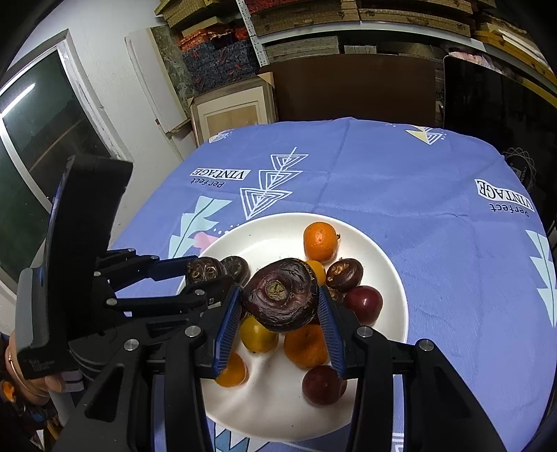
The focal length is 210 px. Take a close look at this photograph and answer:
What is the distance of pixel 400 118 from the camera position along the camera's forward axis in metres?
0.786

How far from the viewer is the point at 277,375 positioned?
18.1 cm

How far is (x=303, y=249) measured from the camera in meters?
0.263

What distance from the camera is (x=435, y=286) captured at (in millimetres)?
192

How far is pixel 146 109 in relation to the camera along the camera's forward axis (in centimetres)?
97.2

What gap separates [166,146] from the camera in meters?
1.202

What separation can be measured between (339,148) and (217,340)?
42.2 centimetres

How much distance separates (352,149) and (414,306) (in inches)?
12.67

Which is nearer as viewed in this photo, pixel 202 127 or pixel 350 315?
pixel 350 315

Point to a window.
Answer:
(35, 139)

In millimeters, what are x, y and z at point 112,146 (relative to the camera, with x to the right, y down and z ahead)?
(-1032, -559, 931)

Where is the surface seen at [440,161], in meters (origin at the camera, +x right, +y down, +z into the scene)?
(0.304, -0.143, 0.306)

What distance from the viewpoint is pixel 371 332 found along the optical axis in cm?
7.4

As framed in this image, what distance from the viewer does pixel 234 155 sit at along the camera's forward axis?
50.1 centimetres

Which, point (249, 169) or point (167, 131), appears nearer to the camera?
point (249, 169)

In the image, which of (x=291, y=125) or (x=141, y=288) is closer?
(x=141, y=288)

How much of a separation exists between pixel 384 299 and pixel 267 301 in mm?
137

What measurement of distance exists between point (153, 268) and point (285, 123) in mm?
536
